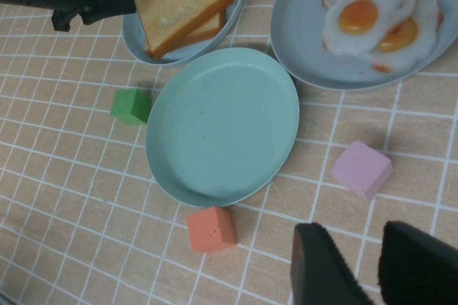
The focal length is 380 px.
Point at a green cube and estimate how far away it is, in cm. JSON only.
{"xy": [132, 104], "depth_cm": 47.3}
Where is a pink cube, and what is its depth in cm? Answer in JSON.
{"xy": [361, 170], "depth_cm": 31.9}
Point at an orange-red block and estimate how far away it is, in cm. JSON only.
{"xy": [211, 229], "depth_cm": 37.0}
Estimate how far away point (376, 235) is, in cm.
33.1
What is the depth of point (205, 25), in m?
0.47
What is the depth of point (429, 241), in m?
0.09
